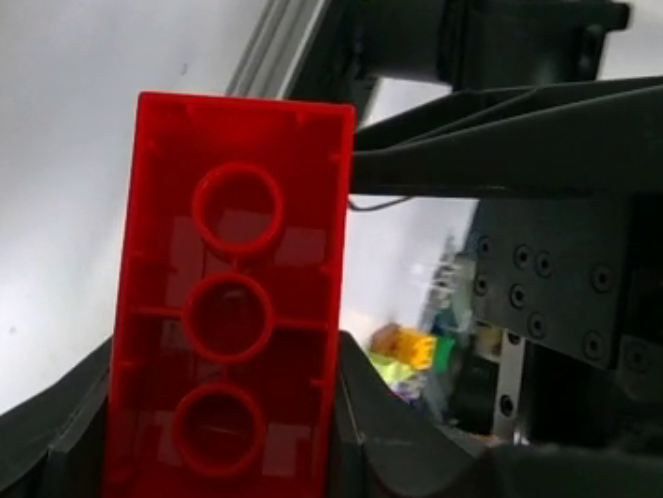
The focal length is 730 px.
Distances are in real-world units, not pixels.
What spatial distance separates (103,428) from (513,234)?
12.4 cm

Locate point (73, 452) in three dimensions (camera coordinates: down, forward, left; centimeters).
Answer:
(2.6, 9.0, 3.3)

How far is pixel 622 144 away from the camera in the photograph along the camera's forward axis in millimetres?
134

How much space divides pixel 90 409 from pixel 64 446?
1.6 cm

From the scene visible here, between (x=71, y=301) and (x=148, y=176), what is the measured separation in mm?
195

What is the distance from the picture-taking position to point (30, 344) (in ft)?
0.873

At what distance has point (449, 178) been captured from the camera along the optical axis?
14.7 centimetres

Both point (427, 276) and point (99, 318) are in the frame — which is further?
point (427, 276)

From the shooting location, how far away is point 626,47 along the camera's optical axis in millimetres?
405

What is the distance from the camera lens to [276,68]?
15.47 inches

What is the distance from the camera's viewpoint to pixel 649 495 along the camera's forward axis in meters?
0.035

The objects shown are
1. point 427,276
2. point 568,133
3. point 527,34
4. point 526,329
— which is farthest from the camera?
point 427,276

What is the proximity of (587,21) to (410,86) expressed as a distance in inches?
9.11

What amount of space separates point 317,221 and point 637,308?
0.091 metres

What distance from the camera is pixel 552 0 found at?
39.6cm

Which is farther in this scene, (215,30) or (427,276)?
(427,276)

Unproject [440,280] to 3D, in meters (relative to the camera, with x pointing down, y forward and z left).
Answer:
(0.038, 0.888, -0.126)

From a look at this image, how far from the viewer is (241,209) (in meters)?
0.110

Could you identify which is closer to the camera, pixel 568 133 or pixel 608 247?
pixel 568 133

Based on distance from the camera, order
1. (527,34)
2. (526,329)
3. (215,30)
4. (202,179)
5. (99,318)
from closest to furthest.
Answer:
(202,179)
(526,329)
(99,318)
(215,30)
(527,34)

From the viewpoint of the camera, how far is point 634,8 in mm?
401

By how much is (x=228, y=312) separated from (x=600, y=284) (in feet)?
0.318

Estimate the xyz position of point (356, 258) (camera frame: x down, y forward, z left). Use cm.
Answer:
(0.8, 60.0, -1.9)
